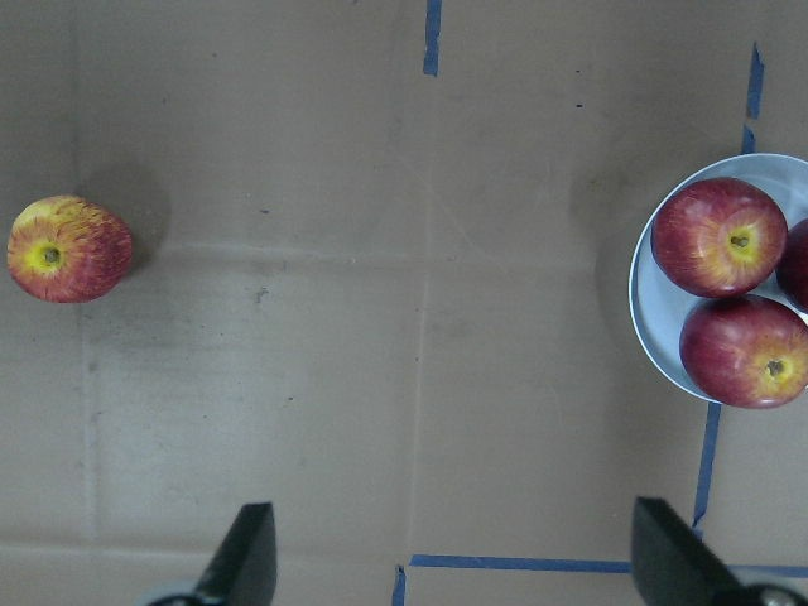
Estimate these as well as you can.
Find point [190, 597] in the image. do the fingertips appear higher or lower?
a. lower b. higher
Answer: b
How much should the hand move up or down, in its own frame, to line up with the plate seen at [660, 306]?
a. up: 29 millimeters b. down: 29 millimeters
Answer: a
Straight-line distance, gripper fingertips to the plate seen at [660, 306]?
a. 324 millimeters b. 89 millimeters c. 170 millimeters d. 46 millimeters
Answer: a
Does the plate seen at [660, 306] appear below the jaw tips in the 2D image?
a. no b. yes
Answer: a
